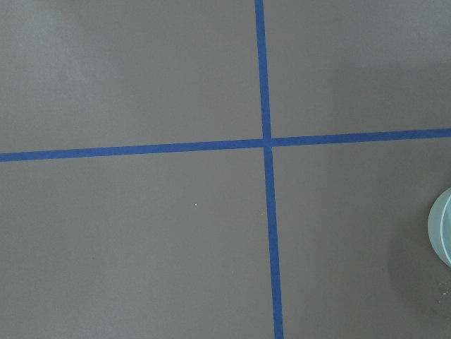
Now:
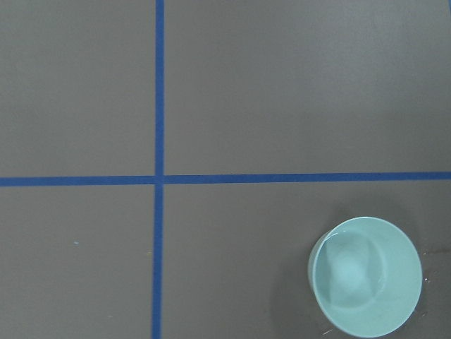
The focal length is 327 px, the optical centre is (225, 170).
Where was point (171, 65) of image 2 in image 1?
[272, 27]
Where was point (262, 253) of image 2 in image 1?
[377, 212]
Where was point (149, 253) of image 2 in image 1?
[263, 213]
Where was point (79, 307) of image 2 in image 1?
[202, 264]
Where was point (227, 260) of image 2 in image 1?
[341, 219]
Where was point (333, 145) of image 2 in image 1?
[450, 96]
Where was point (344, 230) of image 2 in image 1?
out of view
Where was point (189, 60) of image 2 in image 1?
[290, 20]
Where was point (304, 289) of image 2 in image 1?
[424, 249]
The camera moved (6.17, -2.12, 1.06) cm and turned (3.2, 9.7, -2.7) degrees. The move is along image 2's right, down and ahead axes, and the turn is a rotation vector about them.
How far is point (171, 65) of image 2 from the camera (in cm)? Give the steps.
Same point in image 1: (272, 27)
Lens distortion: small
With the camera's turn undone = (272, 27) rotated by (-3.2, -9.7, 2.7) degrees = (222, 51)
Parallax in x = 222 - 171 = 51 px
Pixels from centre = 222 - 225 = -3 px
Depth = (focal length * move right - pixels from centre * move ahead) / parallax = (327 * 6.17 - (-3) * 1.06) / 51 = (2017.59 - (-3.18)) / 51 = 2020.77 / 51 = 39.6 cm
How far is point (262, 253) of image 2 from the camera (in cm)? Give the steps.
Same point in image 1: (377, 212)
Lens distortion: small
With the camera's turn undone = (377, 212) rotated by (-3.2, -9.7, 2.7) degrees = (313, 233)
Parallax in x = 313 - 262 = 51 px
Pixels from centre = 313 - 225 = 88 px
Depth = (focal length * move right - pixels from centre * move ahead) / parallax = (327 * 6.17 - 88 * 1.06) / 51 = (2017.59 - 93.28) / 51 = 1924.31 / 51 = 37.7 cm
